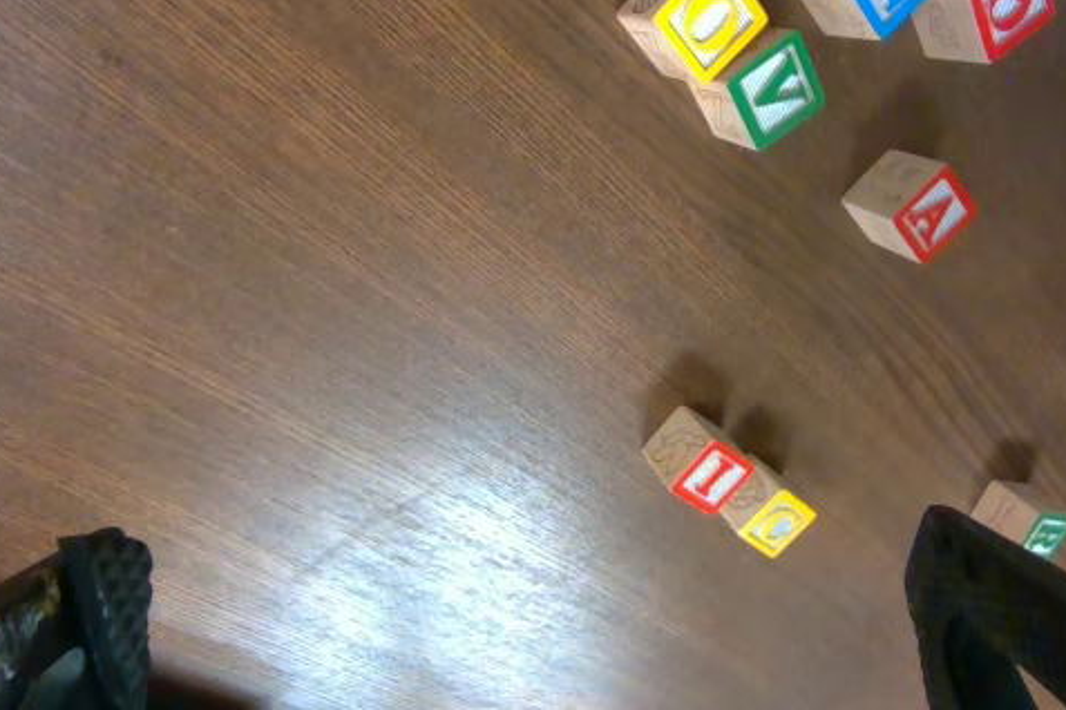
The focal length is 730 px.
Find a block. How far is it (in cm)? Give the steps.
Pixel: (910, 206)
Opposite edges: (872, 166), (948, 242)
Size in pixels = √((948 - 872)² + (242 - 166)²) = 107 px
Physical size ≈ 4.2 cm
Distance from the camera = focal length × physical size / size in pixels = 730 × 4.2 / 107 = 28.7 cm
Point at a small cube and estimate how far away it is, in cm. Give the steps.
Pixel: (760, 99)
Opposite edges: (711, 128), (809, 58)
Size in pixels = √((809 - 711)² + (128 - 58)²) = 120 px
Physical size ≈ 4.0 cm
Distance from the camera = focal length × physical size / size in pixels = 730 × 4.0 / 120 = 24.3 cm
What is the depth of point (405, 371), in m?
0.29
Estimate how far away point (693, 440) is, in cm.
31.1
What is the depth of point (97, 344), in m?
0.26
